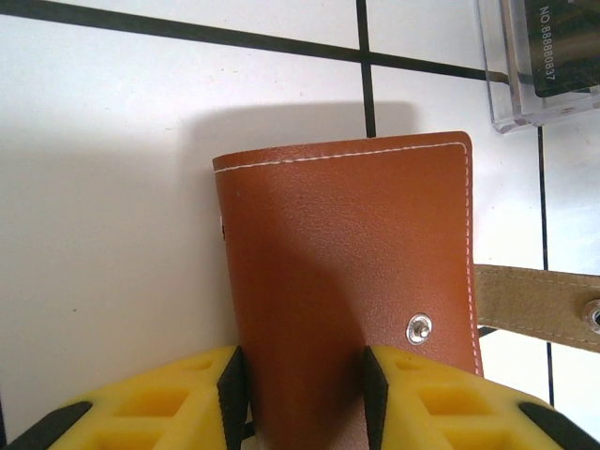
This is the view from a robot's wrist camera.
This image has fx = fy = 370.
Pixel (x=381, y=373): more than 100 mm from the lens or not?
No
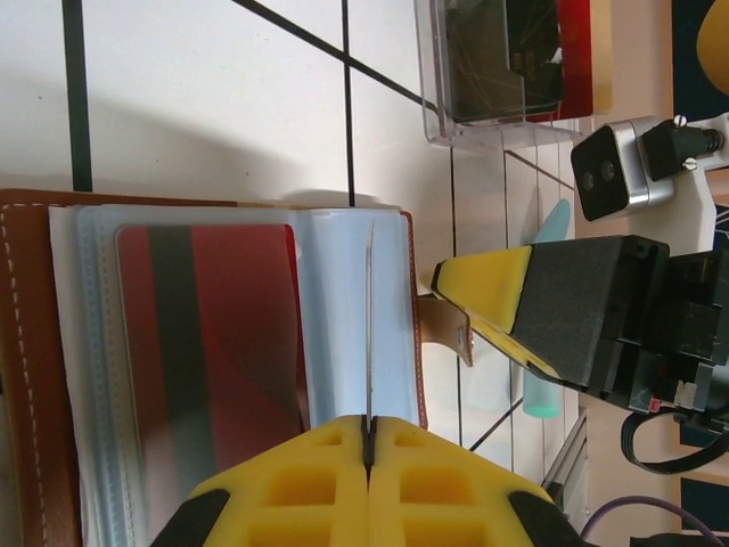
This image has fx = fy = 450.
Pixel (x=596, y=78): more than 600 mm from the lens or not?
No
